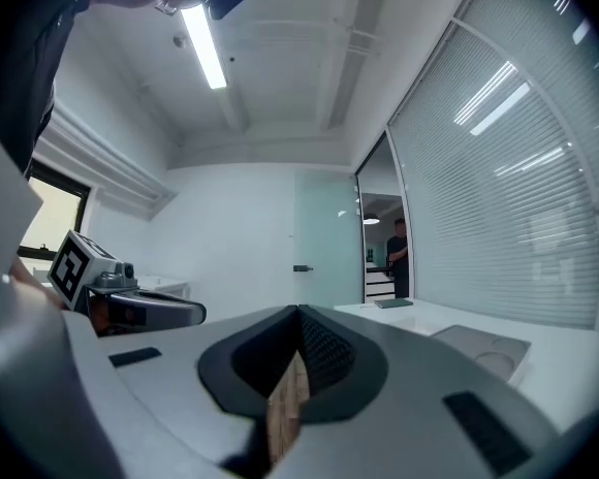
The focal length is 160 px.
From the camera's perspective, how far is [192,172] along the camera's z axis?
1.983 m

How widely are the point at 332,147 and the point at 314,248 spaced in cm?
166.6

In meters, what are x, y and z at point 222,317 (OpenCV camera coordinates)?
(-0.969, 1.006, 1.767)

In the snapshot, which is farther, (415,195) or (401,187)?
(401,187)

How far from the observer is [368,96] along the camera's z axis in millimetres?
1334

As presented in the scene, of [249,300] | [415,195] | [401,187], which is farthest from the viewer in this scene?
[249,300]

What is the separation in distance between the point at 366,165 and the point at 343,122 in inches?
43.15

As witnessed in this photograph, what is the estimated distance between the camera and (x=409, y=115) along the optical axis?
846mm

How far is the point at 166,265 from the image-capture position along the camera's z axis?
180.6 cm

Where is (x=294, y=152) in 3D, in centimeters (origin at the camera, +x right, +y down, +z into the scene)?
(-6.8, -134.1, 218.3)

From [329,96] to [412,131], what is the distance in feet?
4.897

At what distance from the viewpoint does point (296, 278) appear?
72.78 inches

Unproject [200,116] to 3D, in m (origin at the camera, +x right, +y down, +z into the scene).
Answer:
(-1.627, -2.008, 1.845)

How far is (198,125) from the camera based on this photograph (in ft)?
6.590

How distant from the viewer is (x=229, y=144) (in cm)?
214.5

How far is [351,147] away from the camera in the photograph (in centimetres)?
203.3

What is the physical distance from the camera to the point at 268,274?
1.842 meters

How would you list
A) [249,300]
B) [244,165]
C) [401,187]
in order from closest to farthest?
1. [401,187]
2. [249,300]
3. [244,165]

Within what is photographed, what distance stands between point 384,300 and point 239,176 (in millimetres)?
2190

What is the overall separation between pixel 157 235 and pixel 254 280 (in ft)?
5.455

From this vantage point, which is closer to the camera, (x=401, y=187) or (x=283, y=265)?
(x=401, y=187)

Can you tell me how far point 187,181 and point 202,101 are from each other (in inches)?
50.42

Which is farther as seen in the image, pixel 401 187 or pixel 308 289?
pixel 308 289
